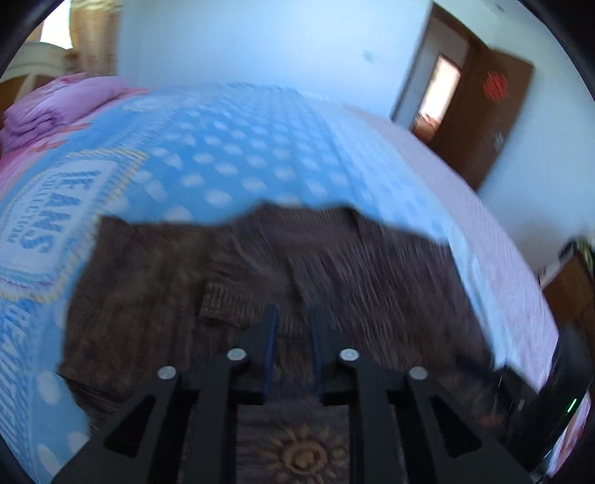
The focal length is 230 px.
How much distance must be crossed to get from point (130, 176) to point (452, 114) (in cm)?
292.6

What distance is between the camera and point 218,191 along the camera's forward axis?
27.2 cm

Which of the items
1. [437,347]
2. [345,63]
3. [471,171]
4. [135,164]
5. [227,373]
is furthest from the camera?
[471,171]

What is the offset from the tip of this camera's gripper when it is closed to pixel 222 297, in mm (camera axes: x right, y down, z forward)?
(-53, -2, 38)

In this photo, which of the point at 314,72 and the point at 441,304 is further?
the point at 314,72

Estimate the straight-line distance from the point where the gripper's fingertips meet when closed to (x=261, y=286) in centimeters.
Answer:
6.0

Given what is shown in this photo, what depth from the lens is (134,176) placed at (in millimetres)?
253

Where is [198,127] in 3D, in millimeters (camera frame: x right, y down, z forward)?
(-190, -262, 392)

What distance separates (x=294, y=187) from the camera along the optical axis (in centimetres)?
30.2

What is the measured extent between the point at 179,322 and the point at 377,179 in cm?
38.4

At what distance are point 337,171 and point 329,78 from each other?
182.9cm

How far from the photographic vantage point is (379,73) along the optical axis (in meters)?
1.468

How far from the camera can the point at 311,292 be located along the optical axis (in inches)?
7.54

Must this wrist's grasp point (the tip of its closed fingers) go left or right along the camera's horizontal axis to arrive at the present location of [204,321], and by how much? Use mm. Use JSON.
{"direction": "left", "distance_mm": 62}

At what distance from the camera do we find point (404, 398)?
2.38 inches

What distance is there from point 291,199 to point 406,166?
0.398 meters

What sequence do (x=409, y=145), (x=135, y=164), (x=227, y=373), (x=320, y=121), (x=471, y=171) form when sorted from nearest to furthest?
(x=227, y=373) → (x=135, y=164) → (x=320, y=121) → (x=409, y=145) → (x=471, y=171)

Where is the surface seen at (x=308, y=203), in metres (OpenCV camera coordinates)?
(0.023, -0.065, 0.284)

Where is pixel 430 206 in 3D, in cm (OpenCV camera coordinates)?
(27.3, -9.4, 38.0)

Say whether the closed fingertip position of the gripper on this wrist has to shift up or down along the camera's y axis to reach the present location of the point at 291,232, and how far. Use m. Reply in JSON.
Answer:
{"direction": "up", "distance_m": 0.058}

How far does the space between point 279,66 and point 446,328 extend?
2061mm

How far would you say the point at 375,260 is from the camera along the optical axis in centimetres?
22.5

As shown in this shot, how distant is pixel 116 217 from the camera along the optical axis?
202mm

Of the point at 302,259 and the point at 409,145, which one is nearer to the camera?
the point at 302,259

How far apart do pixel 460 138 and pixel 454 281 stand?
8.296 ft

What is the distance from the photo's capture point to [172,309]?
0.151 meters

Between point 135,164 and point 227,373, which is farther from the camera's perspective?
point 135,164
